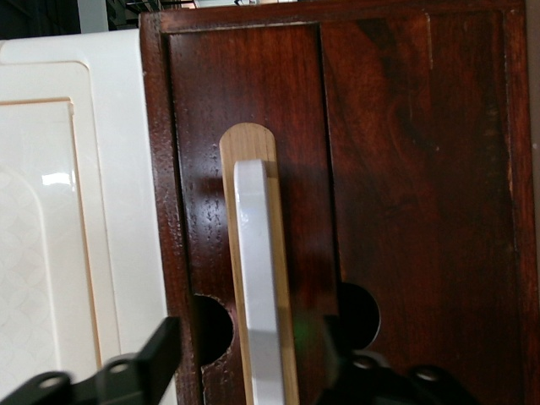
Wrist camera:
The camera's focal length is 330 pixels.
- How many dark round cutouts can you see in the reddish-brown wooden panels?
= Two cutouts
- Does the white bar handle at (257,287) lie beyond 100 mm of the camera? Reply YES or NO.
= YES.
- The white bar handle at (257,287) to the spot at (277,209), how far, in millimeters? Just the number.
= 43
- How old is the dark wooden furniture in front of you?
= I can't tell its age from this photo.
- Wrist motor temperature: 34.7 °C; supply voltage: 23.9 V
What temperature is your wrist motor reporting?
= The wrist motor is reporting 34.7 °C.
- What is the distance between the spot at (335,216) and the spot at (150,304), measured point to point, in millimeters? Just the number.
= 112
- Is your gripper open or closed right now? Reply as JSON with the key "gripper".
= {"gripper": "open"}
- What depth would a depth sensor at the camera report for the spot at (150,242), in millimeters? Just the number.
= 178
